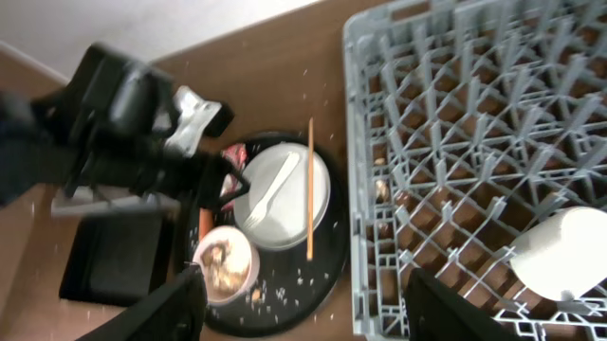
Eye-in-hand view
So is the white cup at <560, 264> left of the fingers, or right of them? right
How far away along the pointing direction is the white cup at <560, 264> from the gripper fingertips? 6.2 in
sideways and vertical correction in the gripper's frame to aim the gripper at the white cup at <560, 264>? 9.7 in right and 5.2 in down
